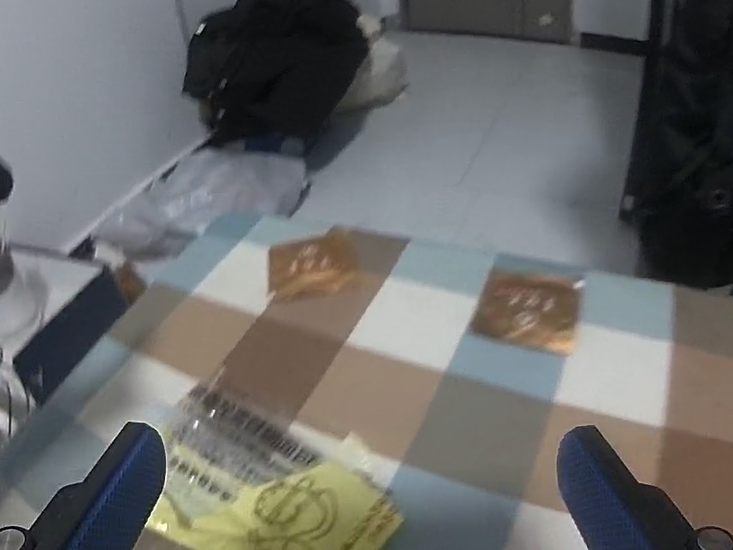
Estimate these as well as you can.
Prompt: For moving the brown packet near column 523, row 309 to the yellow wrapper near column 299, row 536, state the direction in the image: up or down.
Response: down

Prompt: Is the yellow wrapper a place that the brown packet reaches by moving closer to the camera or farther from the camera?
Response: closer

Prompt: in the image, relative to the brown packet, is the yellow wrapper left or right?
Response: left

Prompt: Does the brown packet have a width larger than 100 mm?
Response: nope

